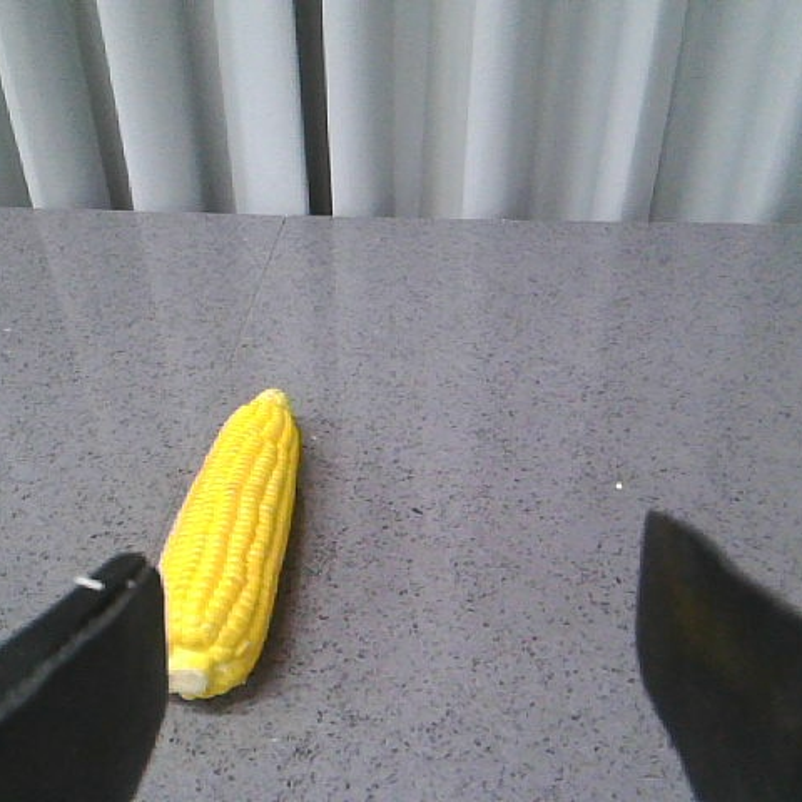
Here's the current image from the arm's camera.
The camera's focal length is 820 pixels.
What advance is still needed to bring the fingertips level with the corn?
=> 182 mm
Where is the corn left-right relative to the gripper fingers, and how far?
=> left 70 mm
